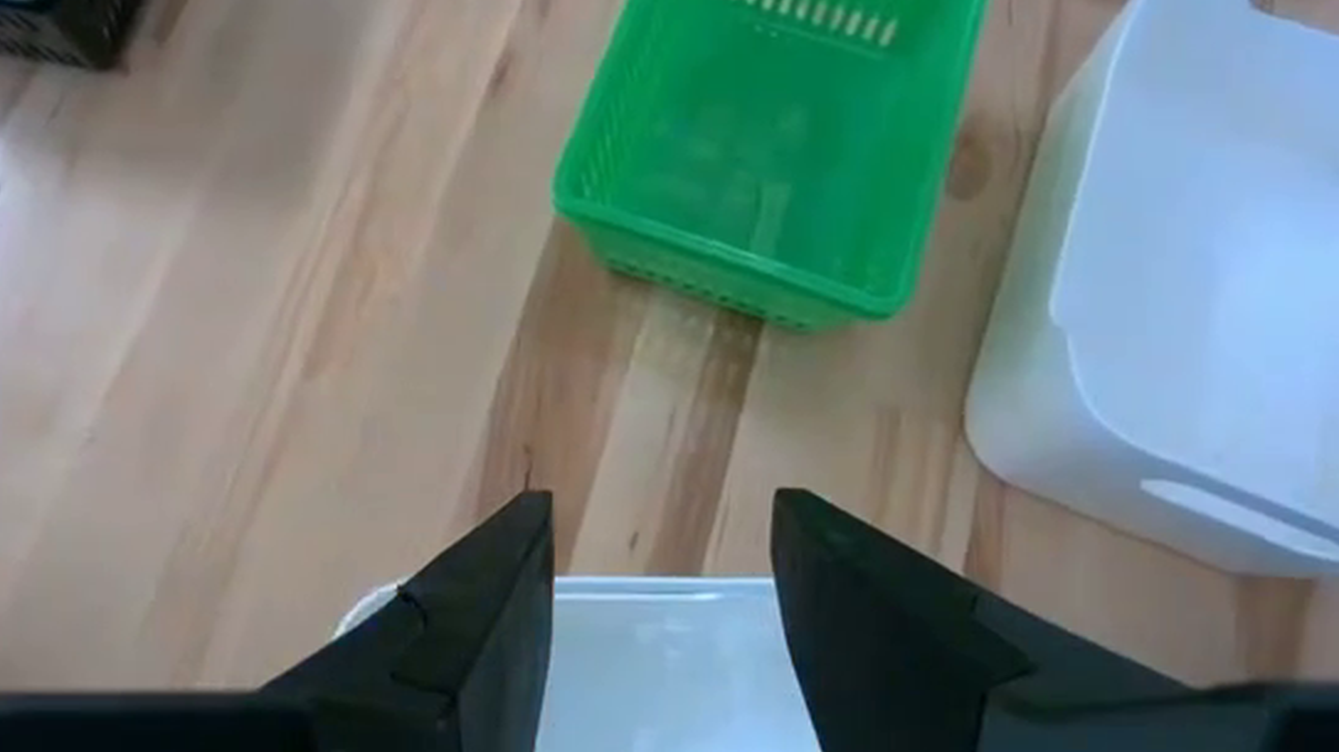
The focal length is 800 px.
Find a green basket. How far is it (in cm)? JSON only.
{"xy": [755, 159], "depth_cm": 31.8}
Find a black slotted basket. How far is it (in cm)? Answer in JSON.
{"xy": [38, 1], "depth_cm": 27.3}
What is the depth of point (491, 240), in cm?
30.8
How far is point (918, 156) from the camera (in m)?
0.269
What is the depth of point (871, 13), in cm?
31.3
